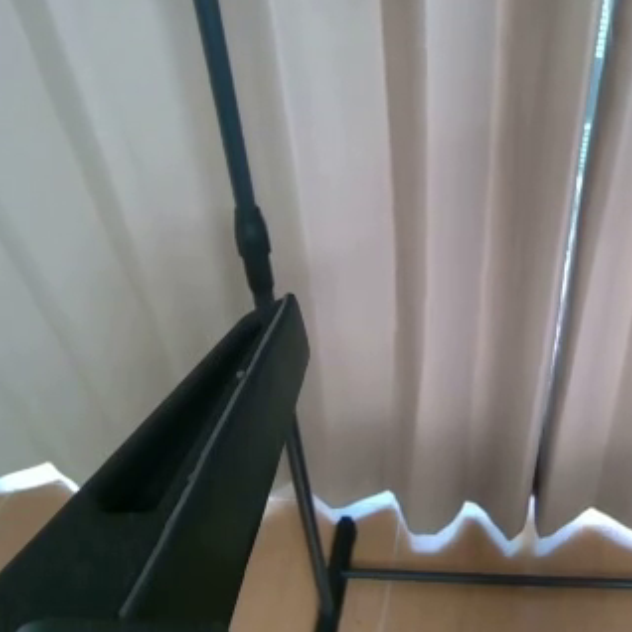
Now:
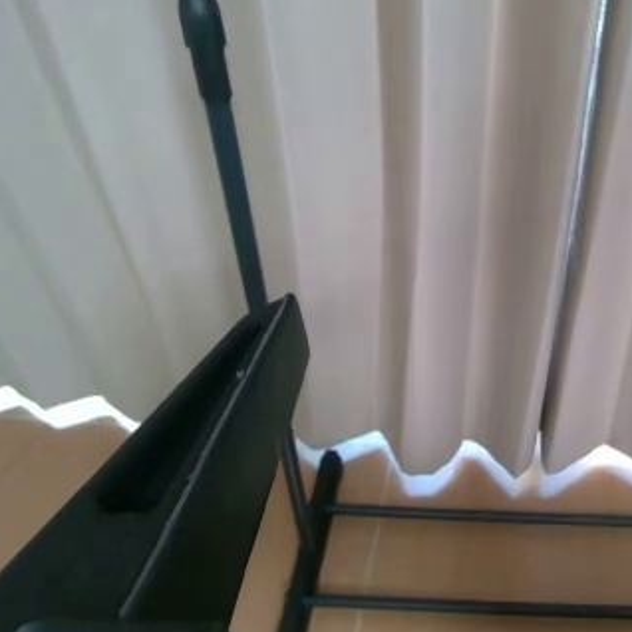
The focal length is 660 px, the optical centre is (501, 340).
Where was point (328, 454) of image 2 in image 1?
[344, 518]
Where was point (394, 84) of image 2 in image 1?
[403, 238]
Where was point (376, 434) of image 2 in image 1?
[387, 493]
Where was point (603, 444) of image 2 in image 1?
[590, 506]
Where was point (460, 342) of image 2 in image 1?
[460, 429]
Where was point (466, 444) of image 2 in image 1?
[467, 504]
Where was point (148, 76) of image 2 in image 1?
[192, 227]
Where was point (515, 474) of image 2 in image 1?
[510, 536]
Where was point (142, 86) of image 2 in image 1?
[186, 234]
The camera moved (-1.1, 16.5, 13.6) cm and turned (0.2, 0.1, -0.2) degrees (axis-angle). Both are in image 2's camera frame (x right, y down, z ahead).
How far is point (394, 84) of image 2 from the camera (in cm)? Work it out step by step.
Match in image 1: (403, 238)
Lens distortion: small
Corrected for the turn = (403, 238) rotated by (-0.2, -0.1, 0.2) degrees = (402, 240)
Disparity in y = 240 − 84 = 156 px
Pixels from centre = 240 − 340 = -100 px
Depth = (focal length × move down − pixels from centre × move ahead) ÷ disparity = (660 × 16.5 − (-100) × 13.6) ÷ 156 = (10890 − (-1360)) ÷ 156 = 12250 ÷ 156 = 78.5 cm
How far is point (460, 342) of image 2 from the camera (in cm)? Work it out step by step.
Match in image 1: (460, 429)
Lens distortion: small
Corrected for the turn = (460, 429) rotated by (-0.2, -0.1, 0.2) degrees = (459, 431)
Disparity in y = 431 − 342 = 89 px
Pixels from centre = 431 − 340 = 91 px
Depth = (focal length × move down − pixels from centre × move ahead) ÷ disparity = (660 × 16.5 − 91 × 13.6) ÷ 89 = (10890 − 1237.6) ÷ 89 = 9652.4 ÷ 89 = 108.5 cm
